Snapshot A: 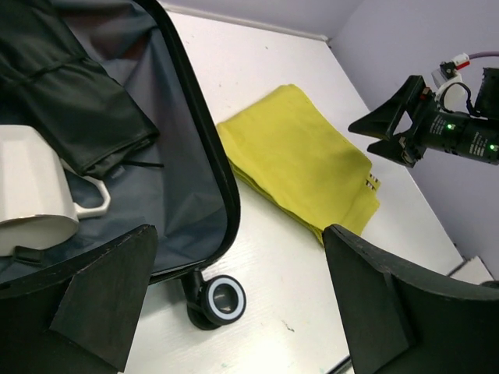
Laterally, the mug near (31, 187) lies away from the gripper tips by 8 inches left.
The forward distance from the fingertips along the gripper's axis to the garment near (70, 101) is 8 inches.
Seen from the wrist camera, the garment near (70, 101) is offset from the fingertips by 8 inches left.
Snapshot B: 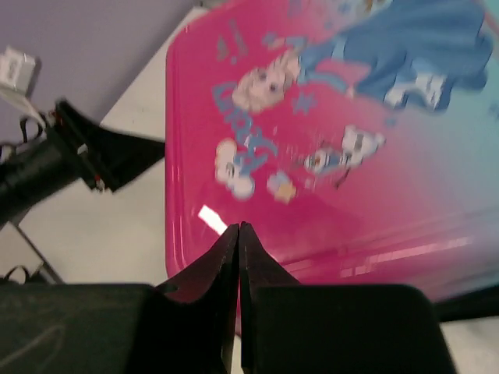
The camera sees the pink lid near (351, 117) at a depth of 10 inches.
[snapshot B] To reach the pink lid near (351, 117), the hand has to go right.
